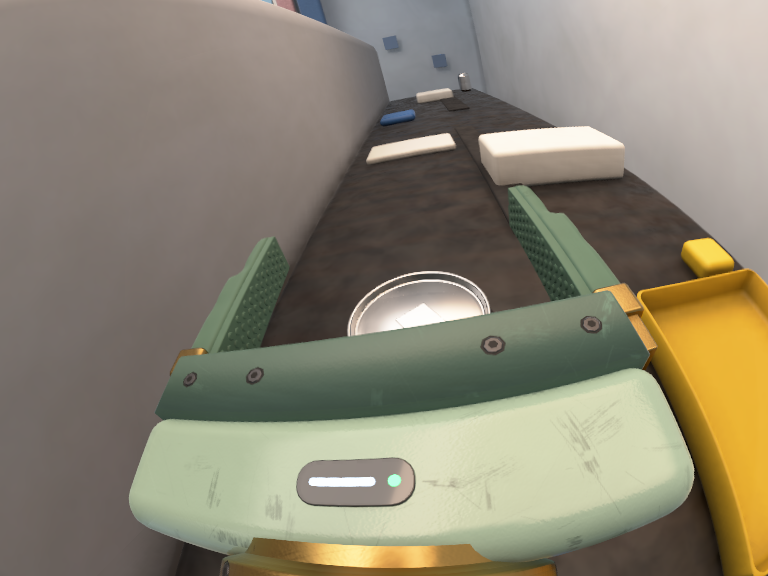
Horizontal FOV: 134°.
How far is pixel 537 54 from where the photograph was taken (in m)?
1.098

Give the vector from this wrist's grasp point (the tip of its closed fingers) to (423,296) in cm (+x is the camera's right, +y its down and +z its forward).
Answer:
(1.3, 3.1, -1.2)

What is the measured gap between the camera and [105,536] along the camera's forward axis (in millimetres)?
105

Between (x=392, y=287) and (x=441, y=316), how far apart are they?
0.031m

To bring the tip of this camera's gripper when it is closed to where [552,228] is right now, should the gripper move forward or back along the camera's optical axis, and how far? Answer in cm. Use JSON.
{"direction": "back", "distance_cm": 4.8}

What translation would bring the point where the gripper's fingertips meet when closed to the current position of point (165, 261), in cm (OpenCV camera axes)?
(-17.1, 0.7, 6.4)

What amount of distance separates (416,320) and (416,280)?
1.08 inches

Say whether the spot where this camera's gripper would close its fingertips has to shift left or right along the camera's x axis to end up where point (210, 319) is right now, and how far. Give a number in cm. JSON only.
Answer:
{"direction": "left", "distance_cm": 6.8}

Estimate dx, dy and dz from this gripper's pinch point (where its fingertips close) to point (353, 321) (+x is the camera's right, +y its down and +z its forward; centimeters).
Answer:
(-1.6, 4.1, -1.6)

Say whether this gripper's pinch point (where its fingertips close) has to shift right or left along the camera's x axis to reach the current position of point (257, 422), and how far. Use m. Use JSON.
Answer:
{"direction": "left", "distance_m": 0.029}

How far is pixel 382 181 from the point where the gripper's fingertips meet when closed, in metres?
0.471

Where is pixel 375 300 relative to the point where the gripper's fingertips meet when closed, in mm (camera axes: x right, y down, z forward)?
(-7, 33, -6)

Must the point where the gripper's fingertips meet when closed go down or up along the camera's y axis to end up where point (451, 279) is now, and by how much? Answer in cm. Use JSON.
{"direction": "down", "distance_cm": 2.4}

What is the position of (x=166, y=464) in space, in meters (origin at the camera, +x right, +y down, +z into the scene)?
(-0.045, 0.037, 0.051)

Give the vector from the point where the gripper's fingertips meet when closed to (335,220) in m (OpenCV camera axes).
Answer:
(-0.078, -0.076, 0.345)

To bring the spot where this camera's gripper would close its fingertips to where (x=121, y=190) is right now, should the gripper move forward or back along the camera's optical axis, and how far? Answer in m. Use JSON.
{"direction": "forward", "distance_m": 0.021}

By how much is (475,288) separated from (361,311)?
49 millimetres

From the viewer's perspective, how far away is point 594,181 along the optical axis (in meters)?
0.416

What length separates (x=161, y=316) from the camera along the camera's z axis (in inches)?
8.02

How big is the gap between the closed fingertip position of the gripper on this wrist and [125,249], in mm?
181
